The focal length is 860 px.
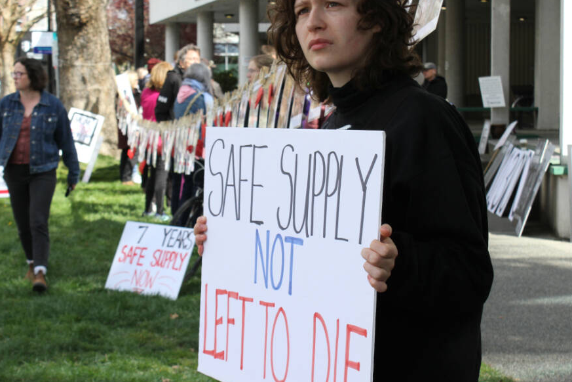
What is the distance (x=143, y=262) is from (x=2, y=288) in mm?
1251

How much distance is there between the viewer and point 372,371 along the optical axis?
6.45ft

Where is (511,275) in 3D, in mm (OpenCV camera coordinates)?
(2043, 763, 7948)

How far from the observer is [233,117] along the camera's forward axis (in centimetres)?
684

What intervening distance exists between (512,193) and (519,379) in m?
5.99

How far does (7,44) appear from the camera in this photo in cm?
3652

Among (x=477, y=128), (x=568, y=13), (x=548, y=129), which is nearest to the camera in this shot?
(x=568, y=13)

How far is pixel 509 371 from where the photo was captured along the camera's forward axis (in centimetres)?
524

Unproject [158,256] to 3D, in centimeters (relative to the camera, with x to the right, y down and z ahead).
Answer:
(-109, 56, 735)

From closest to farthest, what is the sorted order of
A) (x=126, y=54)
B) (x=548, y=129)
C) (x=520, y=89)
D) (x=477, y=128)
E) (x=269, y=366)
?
(x=269, y=366) → (x=548, y=129) → (x=477, y=128) → (x=520, y=89) → (x=126, y=54)

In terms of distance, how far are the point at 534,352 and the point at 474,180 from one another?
3931 mm

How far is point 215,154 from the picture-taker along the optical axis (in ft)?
8.63

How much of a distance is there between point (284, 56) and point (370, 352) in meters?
1.05

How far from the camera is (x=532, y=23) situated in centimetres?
3920

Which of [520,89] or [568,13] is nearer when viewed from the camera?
[568,13]

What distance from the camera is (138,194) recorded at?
538 inches

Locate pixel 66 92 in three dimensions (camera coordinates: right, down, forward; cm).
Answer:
(-451, -203, 1755)

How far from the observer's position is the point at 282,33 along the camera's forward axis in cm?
258

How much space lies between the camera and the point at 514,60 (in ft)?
127

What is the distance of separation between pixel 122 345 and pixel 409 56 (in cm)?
412

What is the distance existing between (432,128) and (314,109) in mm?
3445

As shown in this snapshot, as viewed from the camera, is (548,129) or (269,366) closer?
(269,366)

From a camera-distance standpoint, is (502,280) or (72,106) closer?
(502,280)
